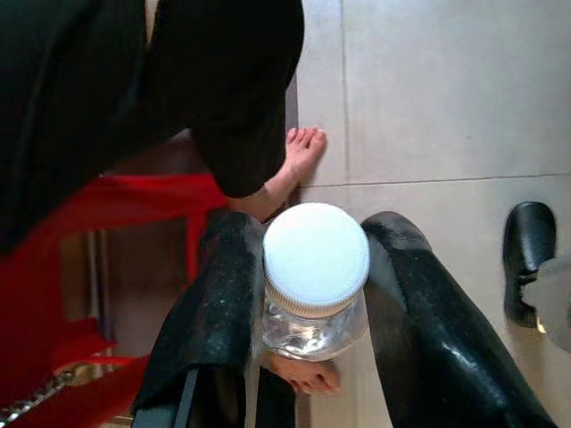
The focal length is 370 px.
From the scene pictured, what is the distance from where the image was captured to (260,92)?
0.271 meters

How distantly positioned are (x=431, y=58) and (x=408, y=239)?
657 mm

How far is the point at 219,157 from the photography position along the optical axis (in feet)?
1.223

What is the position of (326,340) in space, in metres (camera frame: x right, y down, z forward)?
(0.011, 0.039, 0.112)

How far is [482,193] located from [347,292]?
2.036 feet

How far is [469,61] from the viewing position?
616 millimetres

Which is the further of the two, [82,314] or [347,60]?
[82,314]

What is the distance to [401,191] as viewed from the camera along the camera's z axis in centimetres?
64.6

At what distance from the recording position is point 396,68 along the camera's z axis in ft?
2.125

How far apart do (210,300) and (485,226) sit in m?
0.653

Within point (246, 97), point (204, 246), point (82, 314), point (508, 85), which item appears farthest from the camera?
point (82, 314)

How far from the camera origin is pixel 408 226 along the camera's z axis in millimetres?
88

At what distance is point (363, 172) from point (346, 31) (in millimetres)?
266

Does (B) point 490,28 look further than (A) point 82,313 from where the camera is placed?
No

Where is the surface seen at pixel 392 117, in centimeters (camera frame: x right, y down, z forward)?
(18.4, -17.5, 65.0)

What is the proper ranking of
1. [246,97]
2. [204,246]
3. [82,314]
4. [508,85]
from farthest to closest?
[82,314] → [508,85] → [246,97] → [204,246]

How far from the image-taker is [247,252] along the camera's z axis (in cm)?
7.6

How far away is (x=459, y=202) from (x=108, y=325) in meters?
0.762

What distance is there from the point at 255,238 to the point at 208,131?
0.259 metres

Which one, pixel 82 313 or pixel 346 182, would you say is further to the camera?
pixel 82 313

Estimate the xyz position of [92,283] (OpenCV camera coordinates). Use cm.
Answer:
(-44.1, 15.4, 79.7)

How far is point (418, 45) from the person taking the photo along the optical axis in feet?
2.092

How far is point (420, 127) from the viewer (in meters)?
0.637
